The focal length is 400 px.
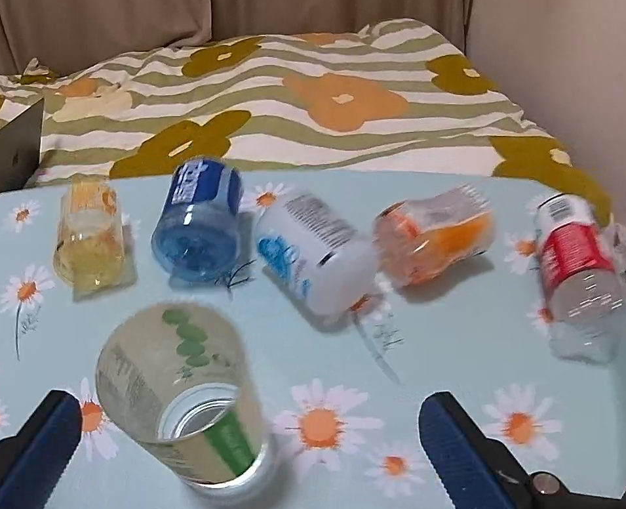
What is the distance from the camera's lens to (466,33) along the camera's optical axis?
4.342 feet

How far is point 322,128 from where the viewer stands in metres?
0.823

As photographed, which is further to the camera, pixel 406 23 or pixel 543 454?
pixel 406 23

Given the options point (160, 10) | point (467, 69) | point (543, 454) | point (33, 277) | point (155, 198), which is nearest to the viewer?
point (543, 454)

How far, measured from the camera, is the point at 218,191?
298 millimetres

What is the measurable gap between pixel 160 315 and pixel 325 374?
0.131m

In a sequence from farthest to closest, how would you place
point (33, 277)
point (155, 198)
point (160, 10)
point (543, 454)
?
point (160, 10)
point (155, 198)
point (33, 277)
point (543, 454)

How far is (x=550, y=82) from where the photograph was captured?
0.911m

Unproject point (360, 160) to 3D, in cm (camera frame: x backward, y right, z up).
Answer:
(-65.2, 8.2, 15.5)

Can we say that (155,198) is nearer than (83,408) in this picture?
No

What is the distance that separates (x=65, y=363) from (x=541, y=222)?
15.85 inches

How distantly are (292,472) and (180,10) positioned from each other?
1499 mm

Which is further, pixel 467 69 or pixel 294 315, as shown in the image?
pixel 467 69

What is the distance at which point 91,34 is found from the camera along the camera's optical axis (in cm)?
125.0

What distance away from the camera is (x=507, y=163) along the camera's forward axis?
577 mm

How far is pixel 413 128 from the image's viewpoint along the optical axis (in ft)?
2.698

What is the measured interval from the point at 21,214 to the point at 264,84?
2.181ft

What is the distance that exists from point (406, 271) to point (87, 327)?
245 millimetres

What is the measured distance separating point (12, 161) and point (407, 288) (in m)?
0.864

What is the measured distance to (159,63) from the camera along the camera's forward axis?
1146 mm

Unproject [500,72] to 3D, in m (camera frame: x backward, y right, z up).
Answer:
(-1.164, 0.657, 0.616)

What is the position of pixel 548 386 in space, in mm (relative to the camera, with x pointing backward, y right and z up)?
(-242, 174, -89)

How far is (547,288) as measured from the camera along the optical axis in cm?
28.2
